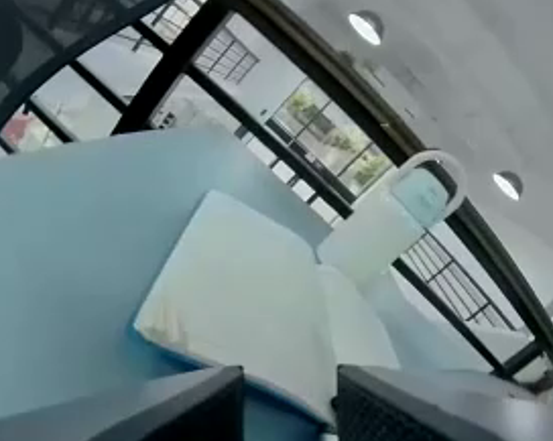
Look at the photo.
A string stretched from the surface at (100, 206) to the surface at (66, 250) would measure five centimetres.
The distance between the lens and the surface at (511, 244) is four hundred fifty-four centimetres.
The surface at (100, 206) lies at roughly twenty centimetres from the camera.
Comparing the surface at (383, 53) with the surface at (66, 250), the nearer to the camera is the surface at (66, 250).
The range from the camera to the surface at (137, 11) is forty-three centimetres.
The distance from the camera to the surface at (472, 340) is eighty-six centimetres.
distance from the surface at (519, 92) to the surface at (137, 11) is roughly five hundred thirty-one centimetres
